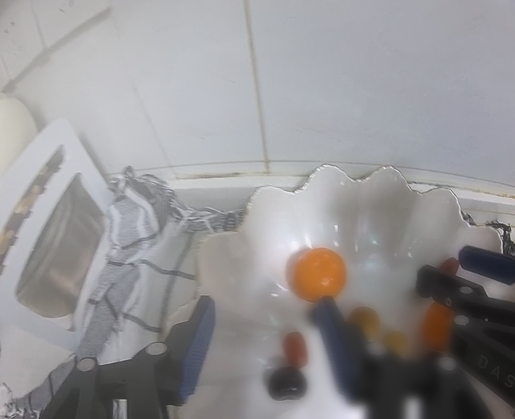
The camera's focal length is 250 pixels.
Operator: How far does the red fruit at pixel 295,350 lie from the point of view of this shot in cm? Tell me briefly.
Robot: About 16.3 cm.
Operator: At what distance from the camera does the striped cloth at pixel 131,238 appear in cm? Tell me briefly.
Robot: Maybe 23.5 cm.
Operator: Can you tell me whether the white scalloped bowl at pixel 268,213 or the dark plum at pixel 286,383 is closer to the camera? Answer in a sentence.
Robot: I'd say the dark plum.
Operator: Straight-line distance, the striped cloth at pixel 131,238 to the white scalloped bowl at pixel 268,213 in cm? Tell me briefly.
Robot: Looks like 14.7 cm.
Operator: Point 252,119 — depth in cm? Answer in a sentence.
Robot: I'd say 21.2 cm.
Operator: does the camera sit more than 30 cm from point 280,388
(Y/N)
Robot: N.
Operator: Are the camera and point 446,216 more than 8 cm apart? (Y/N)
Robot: Y.
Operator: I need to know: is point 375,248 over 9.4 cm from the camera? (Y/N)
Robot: Y.
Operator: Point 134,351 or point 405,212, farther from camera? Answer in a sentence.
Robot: My answer is point 405,212.
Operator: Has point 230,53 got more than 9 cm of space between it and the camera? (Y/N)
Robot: Y.
